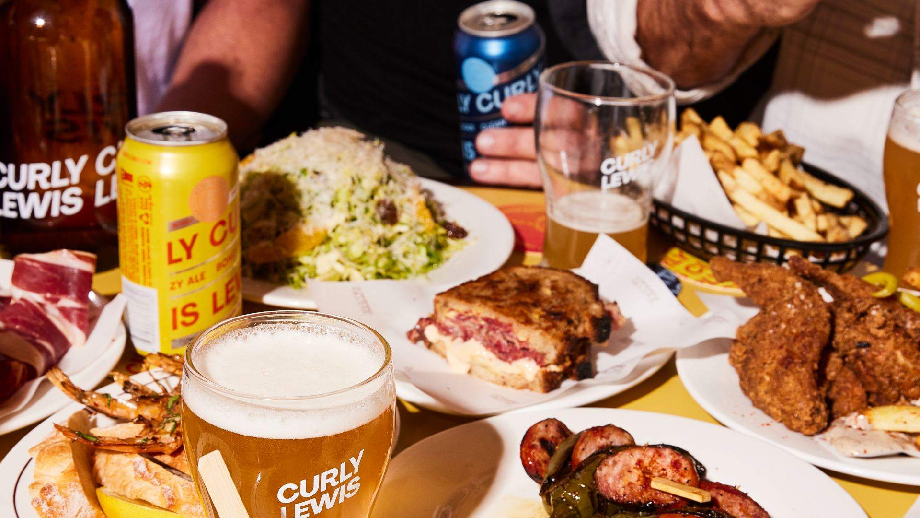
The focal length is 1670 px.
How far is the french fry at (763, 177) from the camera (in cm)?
113.4
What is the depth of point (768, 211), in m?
1.112
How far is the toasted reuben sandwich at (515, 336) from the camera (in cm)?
96.2
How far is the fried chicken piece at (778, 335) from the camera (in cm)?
92.4
